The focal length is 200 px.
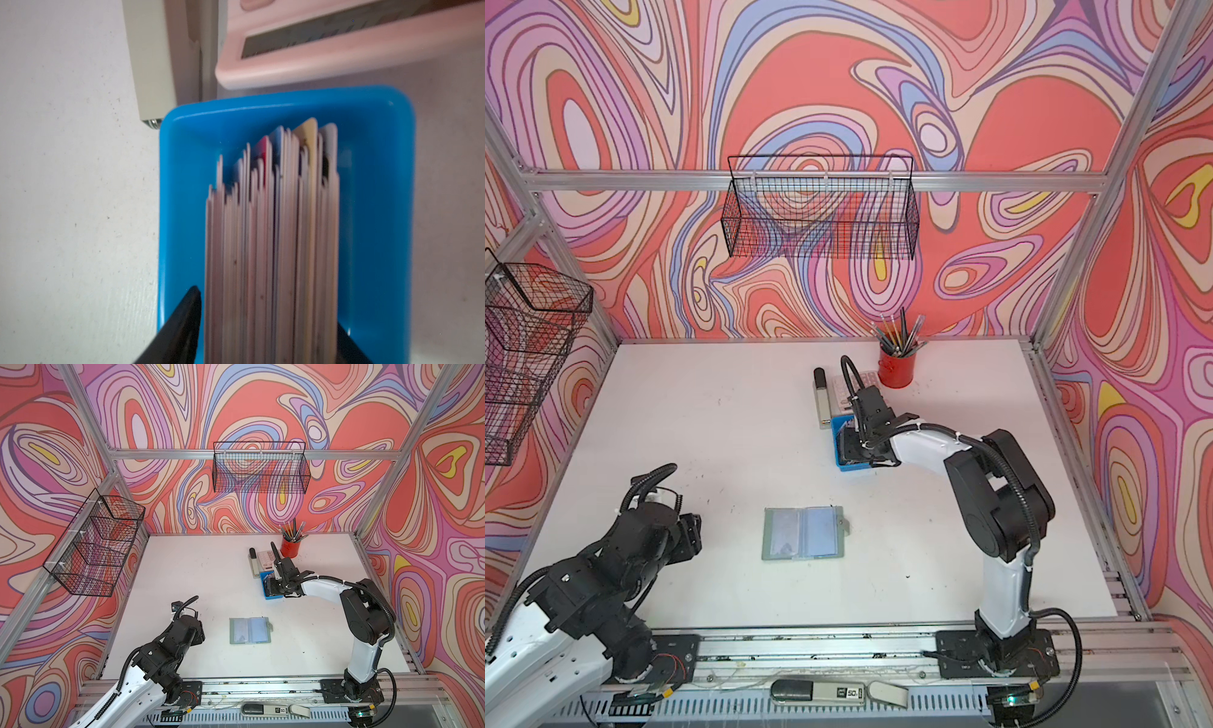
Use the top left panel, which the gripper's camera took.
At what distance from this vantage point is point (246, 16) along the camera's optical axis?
93 millimetres

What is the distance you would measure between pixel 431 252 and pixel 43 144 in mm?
283

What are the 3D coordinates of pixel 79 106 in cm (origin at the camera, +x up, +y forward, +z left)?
(5.7, 16.7, 13.2)

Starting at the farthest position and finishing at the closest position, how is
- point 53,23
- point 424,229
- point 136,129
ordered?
point 53,23 > point 136,129 > point 424,229

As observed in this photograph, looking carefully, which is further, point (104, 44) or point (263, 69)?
point (104, 44)

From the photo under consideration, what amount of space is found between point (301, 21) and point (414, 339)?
14.3 cm

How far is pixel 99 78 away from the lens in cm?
16.0

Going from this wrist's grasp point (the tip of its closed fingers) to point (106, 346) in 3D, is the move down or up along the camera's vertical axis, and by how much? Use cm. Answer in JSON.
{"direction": "down", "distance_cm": 6.6}

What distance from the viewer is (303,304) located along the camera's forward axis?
0.061m

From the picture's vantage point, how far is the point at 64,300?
17.1cm

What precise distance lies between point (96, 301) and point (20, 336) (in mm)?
106

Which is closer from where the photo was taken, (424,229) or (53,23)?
(424,229)

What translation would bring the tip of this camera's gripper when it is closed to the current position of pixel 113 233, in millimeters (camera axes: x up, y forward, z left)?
(14, 60, 97)

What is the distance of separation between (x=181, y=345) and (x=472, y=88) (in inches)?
6.00

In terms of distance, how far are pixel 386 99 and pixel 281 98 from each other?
3.5 cm

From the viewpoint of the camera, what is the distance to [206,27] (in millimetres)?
119

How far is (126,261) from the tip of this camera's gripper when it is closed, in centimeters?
10.1

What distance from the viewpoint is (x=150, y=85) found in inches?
3.93

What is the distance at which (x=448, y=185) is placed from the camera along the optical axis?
90 mm

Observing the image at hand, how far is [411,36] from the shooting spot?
6.0 cm

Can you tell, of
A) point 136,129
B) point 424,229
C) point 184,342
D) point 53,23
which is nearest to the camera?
point 184,342

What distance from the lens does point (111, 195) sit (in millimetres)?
155

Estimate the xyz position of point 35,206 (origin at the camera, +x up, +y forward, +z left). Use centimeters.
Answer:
(-2.1, 18.4, 18.4)

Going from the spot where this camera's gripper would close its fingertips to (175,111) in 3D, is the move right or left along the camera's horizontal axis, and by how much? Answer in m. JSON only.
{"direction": "left", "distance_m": 0.030}

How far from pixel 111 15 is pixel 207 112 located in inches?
5.75

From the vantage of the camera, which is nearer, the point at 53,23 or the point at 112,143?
the point at 112,143

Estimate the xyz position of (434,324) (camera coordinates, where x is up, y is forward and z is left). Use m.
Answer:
(-0.060, 0.091, -0.088)
